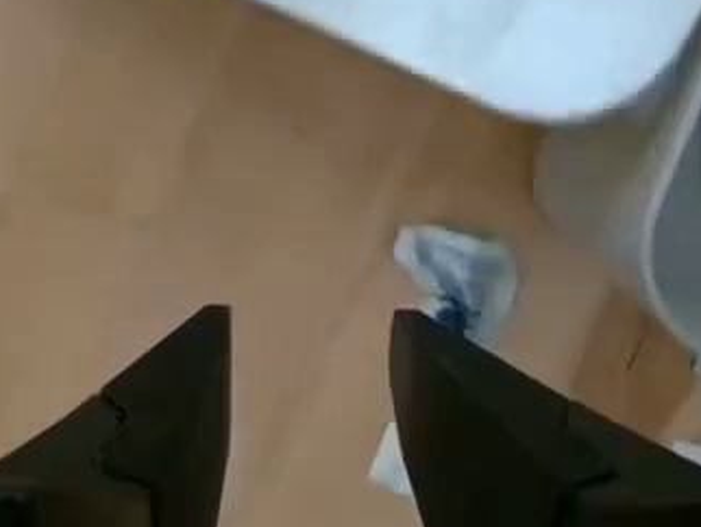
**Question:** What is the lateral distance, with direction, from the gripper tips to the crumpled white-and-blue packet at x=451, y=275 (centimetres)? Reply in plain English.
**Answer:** The left/right displacement of the crumpled white-and-blue packet at x=451, y=275 relative to the tool tip is 4.8 centimetres to the right.

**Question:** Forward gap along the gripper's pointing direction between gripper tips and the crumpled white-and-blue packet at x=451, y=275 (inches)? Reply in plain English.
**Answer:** Counting only the direction the gripper points, the crumpled white-and-blue packet at x=451, y=275 is ahead of the jaw tips by 4.0 inches.

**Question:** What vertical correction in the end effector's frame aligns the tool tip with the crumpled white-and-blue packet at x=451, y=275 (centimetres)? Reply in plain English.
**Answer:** The up/down offset of the crumpled white-and-blue packet at x=451, y=275 from the tool axis, in the gripper's frame, is 3.2 centimetres down.

